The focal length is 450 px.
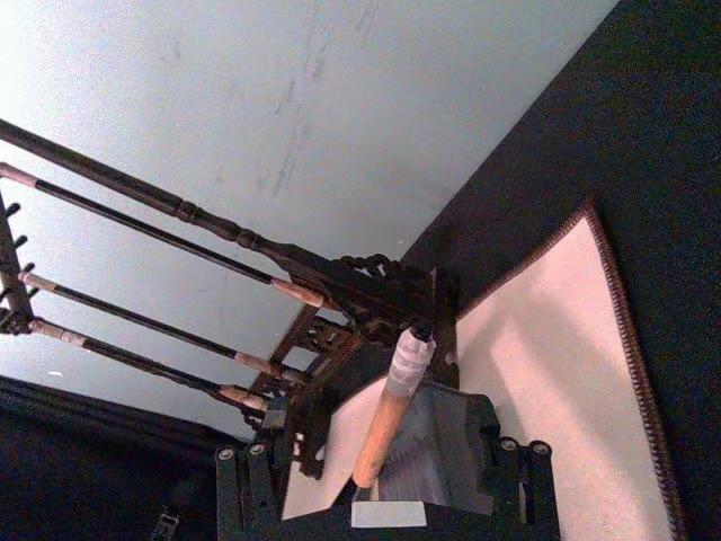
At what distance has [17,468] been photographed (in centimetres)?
91.8

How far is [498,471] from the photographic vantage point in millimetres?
131

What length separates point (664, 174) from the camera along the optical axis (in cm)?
20.1

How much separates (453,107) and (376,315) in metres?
0.19

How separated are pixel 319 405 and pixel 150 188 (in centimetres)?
33.5

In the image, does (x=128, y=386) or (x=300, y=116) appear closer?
(x=300, y=116)

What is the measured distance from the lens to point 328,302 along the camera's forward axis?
30.6 cm

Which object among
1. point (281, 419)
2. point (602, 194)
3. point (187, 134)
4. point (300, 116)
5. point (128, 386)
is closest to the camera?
point (281, 419)

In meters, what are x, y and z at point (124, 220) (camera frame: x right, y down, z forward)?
(-0.147, -0.032, 0.277)

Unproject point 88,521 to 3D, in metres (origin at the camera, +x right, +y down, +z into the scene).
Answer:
(-0.557, 0.517, 0.908)

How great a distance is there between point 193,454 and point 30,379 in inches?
15.80

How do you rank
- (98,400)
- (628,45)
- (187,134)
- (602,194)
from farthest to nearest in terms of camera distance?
(98,400)
(187,134)
(628,45)
(602,194)

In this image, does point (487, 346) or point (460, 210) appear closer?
point (487, 346)

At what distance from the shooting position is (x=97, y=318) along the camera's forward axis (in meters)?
0.75

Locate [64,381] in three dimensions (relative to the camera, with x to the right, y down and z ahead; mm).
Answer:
(-656, 247, 982)

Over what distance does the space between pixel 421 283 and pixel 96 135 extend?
36.3 centimetres

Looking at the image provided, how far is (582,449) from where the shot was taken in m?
0.18

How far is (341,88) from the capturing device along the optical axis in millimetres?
372

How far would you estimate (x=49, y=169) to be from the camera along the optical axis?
0.49m

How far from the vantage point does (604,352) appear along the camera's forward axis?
191 mm

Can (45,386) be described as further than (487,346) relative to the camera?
Yes

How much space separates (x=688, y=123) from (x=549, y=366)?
0.421 ft

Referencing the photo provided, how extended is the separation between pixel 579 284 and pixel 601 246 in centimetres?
2.1
